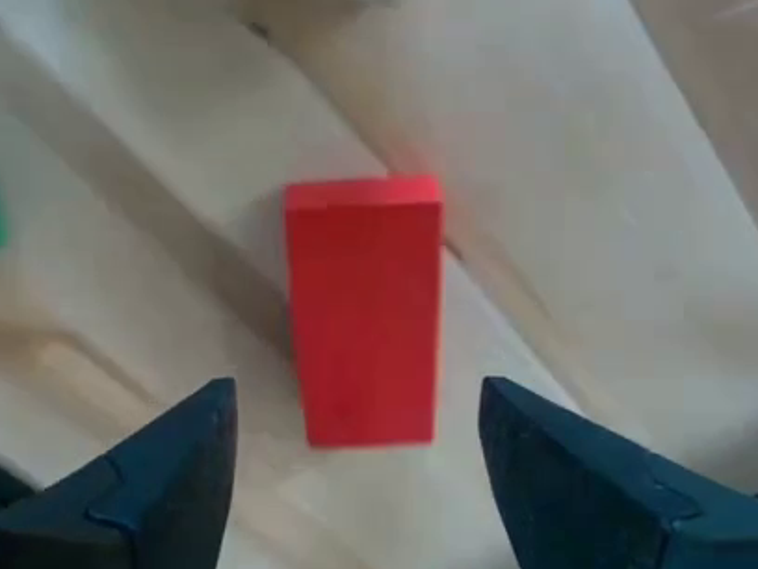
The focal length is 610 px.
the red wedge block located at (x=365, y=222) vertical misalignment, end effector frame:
up: 0.029 m
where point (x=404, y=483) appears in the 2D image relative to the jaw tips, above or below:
below
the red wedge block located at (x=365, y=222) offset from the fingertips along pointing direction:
0.017 m
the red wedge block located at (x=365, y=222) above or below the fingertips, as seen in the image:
above
